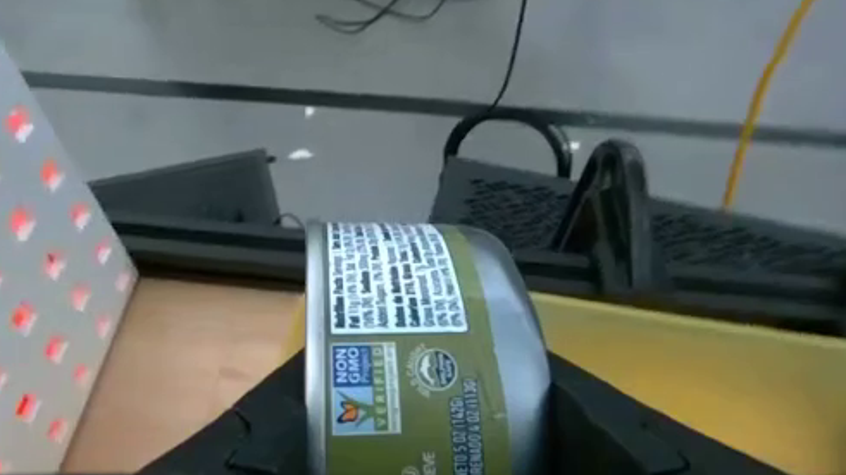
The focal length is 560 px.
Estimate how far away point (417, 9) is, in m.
1.844
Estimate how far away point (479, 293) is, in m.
0.089
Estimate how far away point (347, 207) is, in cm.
133.8
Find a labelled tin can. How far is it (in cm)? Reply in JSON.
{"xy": [404, 391], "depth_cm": 7.8}
